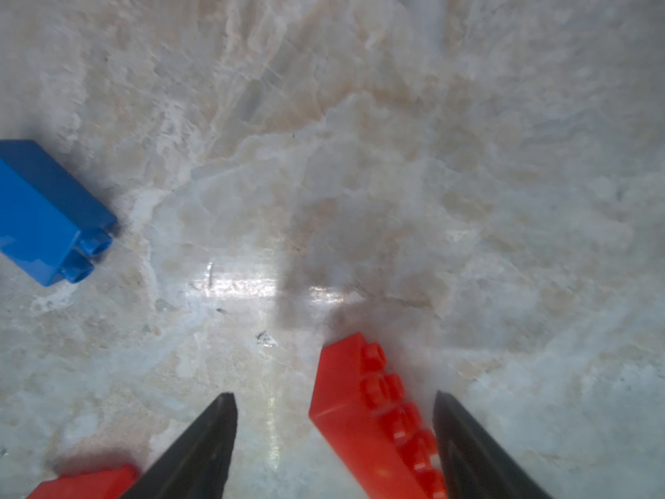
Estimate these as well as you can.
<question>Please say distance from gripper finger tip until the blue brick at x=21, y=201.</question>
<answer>Approximately 4.9 in.</answer>
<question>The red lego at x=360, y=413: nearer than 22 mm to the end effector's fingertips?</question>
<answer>Yes.</answer>
